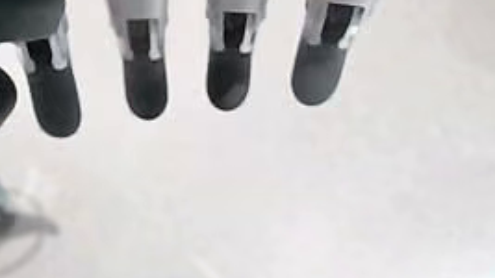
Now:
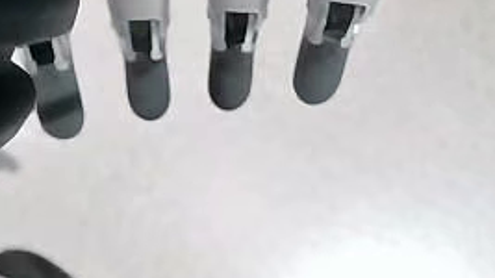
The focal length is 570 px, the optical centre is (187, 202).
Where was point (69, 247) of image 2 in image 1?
out of view
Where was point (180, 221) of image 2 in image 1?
out of view
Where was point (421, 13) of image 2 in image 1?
out of view
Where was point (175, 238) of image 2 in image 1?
out of view
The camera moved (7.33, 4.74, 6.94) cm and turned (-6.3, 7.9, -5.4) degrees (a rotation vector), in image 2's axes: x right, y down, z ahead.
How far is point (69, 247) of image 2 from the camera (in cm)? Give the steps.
Match in image 1: out of view, so can't triangulate
Depth ~ 55.3 cm
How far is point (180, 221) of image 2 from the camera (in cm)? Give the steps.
Match in image 1: out of view, so can't triangulate
Depth ~ 55.7 cm
